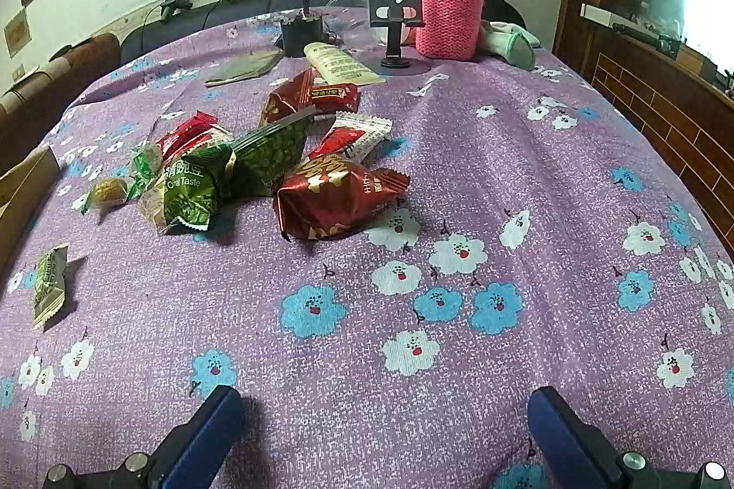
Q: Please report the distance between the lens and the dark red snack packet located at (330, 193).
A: Around 13.9 cm
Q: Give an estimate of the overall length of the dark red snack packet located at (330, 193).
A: Around 5.9 cm
